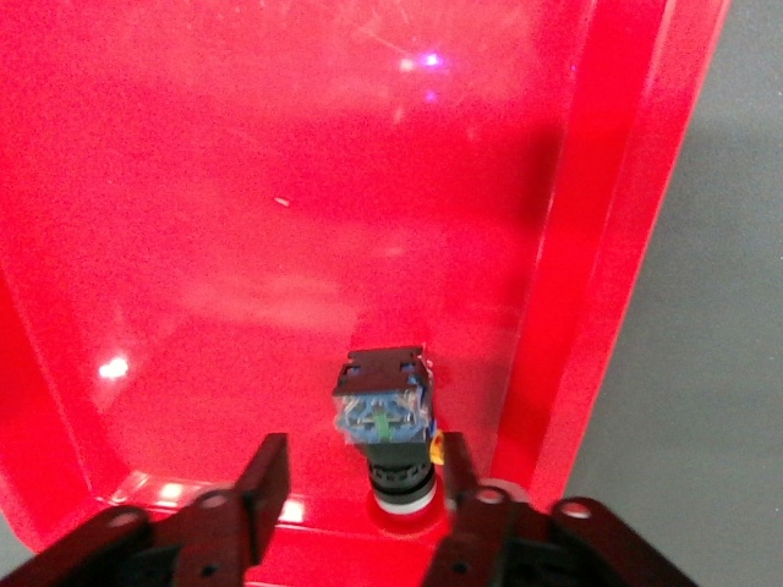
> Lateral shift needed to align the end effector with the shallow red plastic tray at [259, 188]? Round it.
Left by 4 cm.
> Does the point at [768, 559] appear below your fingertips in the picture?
Yes.
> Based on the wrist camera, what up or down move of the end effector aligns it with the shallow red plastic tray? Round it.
Up by 10 cm.
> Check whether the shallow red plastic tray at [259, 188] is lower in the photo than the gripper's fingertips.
No.
